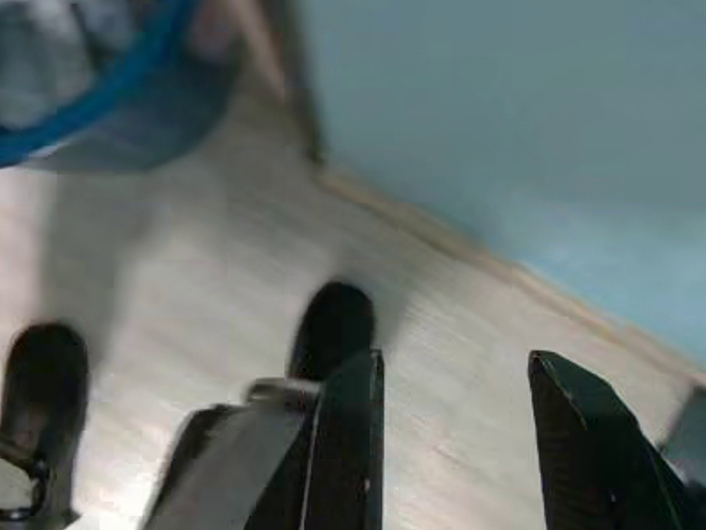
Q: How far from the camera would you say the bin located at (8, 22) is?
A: 575 millimeters
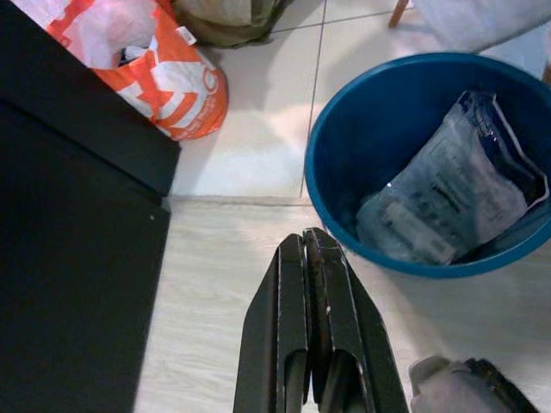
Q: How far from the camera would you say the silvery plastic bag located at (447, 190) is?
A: 570 millimeters
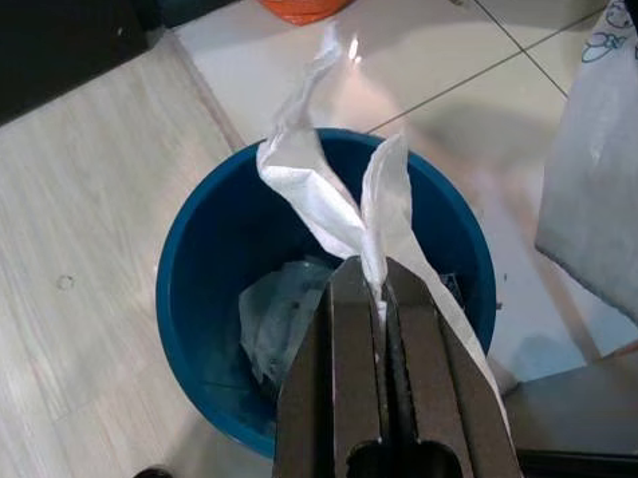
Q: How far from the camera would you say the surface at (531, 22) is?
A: 922 millimeters
